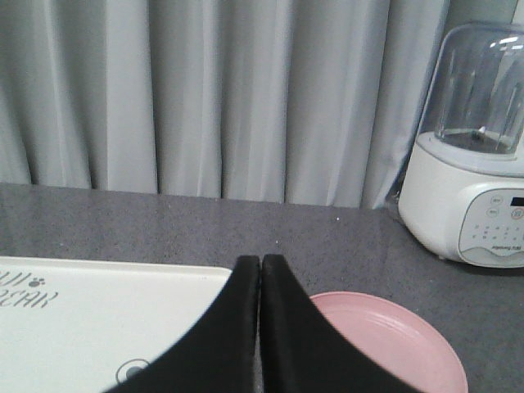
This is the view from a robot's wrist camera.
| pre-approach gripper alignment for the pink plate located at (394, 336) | Right by 0.159 m / down by 0.271 m |
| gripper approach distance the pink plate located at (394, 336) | 0.283 m |
